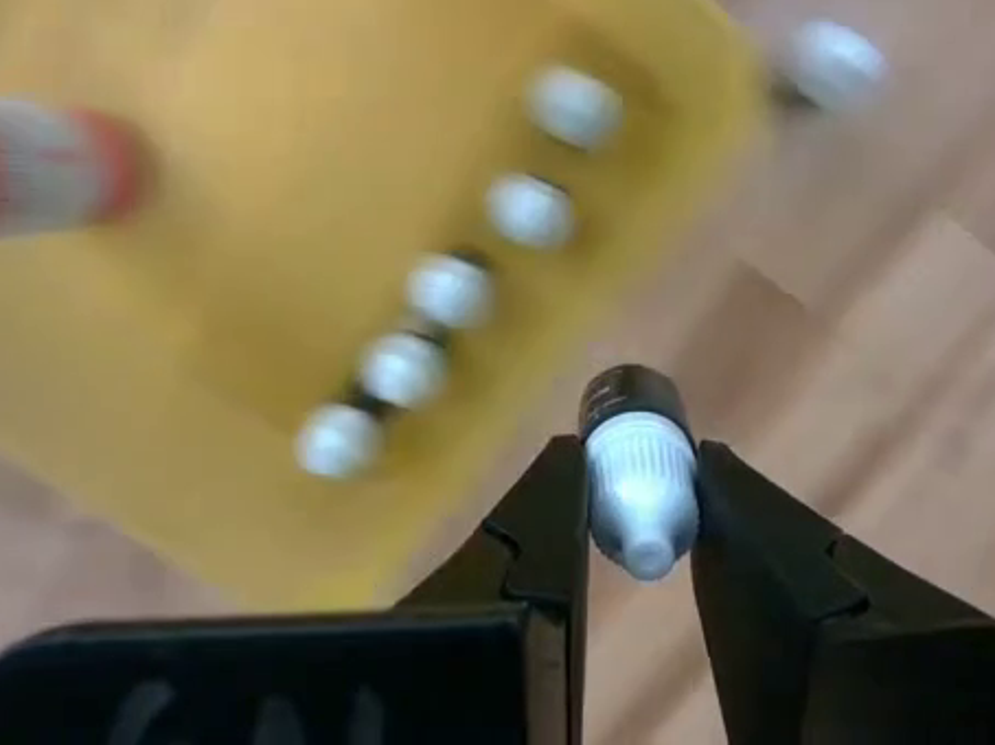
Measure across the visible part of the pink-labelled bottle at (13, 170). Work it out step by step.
True span ~ 3.5 cm
Endpoints: (13, 99), (13, 235)
Span in pixels = 235 - 99 = 136 px
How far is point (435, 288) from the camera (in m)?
0.187
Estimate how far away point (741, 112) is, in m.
0.218
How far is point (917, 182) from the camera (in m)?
0.224
